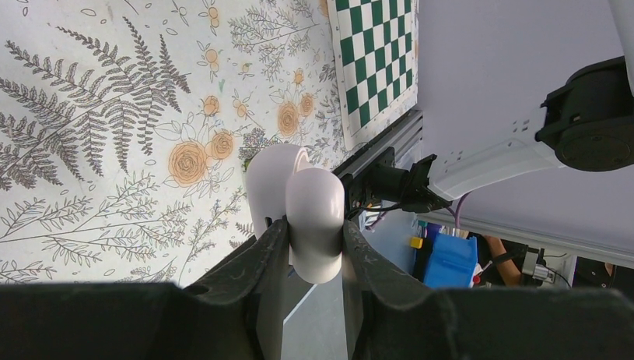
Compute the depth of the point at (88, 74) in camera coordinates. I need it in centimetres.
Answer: 22.4
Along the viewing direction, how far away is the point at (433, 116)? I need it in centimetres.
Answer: 83.9
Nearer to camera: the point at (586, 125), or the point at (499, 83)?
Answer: point at (586, 125)
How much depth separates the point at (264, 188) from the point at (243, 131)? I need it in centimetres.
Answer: 20.6
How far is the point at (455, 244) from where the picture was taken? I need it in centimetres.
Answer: 96.5
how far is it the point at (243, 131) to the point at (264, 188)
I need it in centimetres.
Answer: 22.0
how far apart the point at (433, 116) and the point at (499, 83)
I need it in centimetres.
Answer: 16.3
